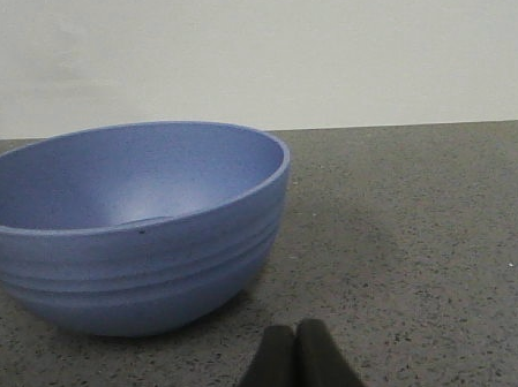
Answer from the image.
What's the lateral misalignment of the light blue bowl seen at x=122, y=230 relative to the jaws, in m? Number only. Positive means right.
-0.060
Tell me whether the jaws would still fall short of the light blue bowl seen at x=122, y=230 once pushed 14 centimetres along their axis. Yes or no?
No
